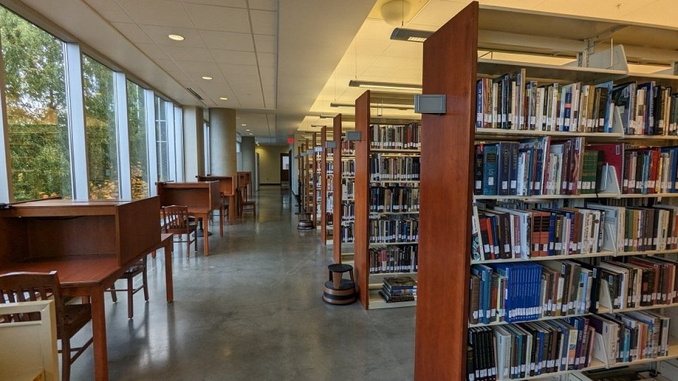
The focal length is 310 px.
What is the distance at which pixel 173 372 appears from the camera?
92.9 inches

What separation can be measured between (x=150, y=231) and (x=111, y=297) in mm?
1361

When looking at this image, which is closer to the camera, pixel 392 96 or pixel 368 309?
pixel 368 309

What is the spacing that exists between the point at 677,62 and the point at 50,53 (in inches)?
238

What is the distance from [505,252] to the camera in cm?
182

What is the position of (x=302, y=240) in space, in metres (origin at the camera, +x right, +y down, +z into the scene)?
(-0.76, 1.05, 6.47)

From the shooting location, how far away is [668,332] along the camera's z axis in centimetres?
220

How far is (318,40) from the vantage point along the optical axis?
3.60 metres

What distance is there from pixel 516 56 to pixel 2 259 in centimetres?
668

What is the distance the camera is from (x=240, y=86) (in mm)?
5910

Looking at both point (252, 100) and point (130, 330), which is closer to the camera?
point (130, 330)

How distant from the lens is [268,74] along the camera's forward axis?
16.8 feet

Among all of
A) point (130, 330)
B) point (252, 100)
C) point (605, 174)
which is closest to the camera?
point (605, 174)

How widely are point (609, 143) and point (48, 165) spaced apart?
17.5 ft

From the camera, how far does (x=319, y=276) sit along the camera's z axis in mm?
4418

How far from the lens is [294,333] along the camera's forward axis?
2922 mm

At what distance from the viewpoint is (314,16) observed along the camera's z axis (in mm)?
3018

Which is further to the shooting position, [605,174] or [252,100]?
[252,100]

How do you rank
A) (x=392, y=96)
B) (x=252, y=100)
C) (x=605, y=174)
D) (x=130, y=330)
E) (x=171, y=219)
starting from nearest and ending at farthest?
(x=605, y=174)
(x=130, y=330)
(x=392, y=96)
(x=171, y=219)
(x=252, y=100)

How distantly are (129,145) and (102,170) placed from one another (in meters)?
0.85

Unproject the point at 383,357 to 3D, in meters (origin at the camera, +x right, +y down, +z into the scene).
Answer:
(0.37, 1.40, 2.58)

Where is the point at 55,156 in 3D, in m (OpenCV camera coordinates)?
(-3.33, -0.41, 3.63)

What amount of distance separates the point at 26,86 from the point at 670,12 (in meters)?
7.06
